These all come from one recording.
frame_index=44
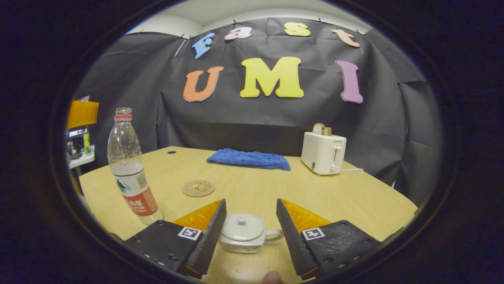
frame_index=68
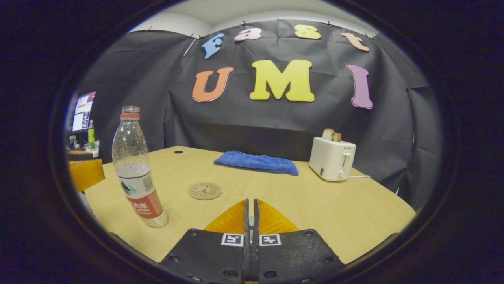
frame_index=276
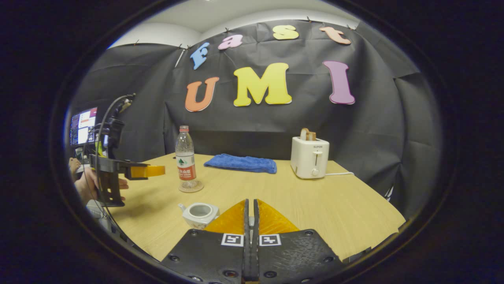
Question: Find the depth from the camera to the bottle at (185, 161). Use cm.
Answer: approximately 34.6 centimetres

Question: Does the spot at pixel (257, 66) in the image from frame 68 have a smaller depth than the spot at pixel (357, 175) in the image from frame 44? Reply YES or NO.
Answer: NO

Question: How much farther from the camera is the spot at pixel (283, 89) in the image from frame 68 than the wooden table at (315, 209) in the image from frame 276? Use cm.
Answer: 36.5 centimetres

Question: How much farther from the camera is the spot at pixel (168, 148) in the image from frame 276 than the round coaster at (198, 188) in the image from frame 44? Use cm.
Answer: 68.5 centimetres

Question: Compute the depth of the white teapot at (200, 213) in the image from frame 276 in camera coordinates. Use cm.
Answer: approximately 18.9 centimetres

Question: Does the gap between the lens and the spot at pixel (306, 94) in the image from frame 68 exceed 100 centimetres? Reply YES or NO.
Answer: NO

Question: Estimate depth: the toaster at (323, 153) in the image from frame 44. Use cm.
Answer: approximately 40.6 centimetres

